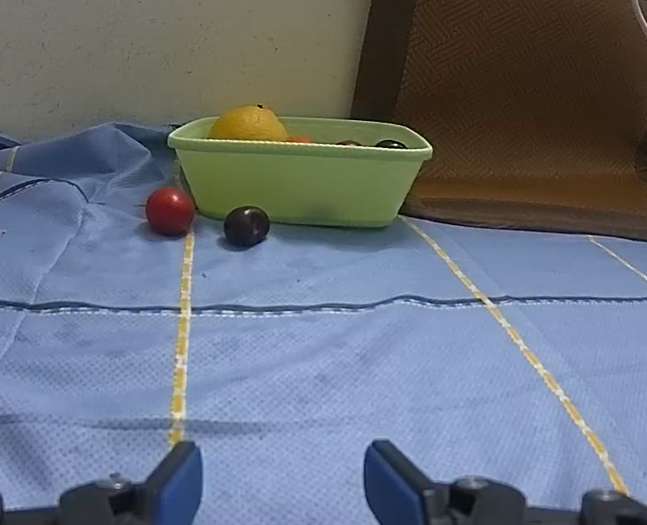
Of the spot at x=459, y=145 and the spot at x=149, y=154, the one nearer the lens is the spot at x=149, y=154.
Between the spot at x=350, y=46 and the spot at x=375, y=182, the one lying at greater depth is the spot at x=350, y=46.
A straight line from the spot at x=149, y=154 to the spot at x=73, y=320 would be 10.2 inches long.
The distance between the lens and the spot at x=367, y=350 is 9.9 inches.
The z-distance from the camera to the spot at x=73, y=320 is 9.6 inches.
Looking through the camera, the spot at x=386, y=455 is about 5.1 inches away.
